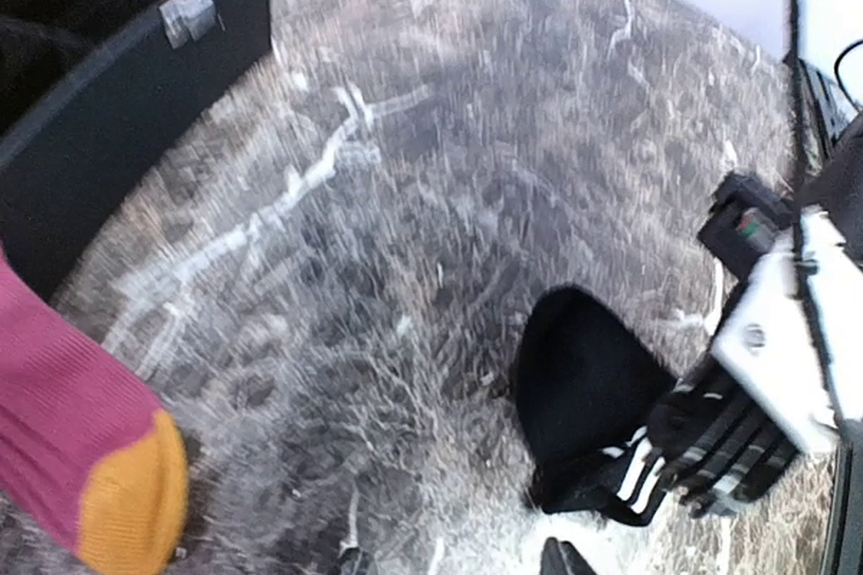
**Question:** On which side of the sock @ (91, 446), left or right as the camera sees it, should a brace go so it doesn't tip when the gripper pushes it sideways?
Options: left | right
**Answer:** left

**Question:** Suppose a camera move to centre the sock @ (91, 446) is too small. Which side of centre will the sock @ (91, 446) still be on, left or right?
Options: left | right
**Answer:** left

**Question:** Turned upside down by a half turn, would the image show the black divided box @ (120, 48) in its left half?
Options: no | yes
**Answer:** no

